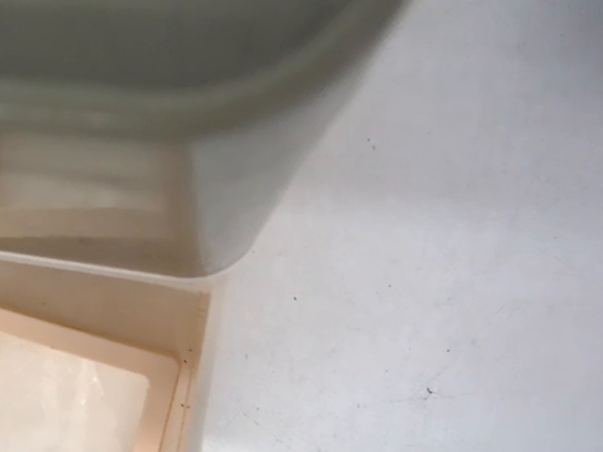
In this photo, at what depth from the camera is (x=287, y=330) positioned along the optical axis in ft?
0.80

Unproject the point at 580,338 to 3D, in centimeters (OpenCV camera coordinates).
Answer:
(10.1, 4.3, 26.6)

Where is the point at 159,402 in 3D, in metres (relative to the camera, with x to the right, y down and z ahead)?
(-0.035, 0.041, 0.137)

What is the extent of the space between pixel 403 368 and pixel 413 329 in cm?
1.5

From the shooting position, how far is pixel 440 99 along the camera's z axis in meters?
0.28

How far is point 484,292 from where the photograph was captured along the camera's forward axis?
26.3 centimetres

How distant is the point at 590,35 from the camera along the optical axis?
290 millimetres

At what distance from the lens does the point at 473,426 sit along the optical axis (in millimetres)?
252

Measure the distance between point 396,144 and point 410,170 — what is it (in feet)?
0.04

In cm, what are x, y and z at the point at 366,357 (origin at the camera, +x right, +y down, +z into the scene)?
(2.4, 5.1, 24.9)

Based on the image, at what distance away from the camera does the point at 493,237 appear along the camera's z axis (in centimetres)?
26.8

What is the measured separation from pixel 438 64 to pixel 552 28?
0.04 metres

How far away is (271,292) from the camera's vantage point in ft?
0.81

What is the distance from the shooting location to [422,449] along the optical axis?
246 millimetres

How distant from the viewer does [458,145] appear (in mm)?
272

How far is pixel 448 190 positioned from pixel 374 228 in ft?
0.11
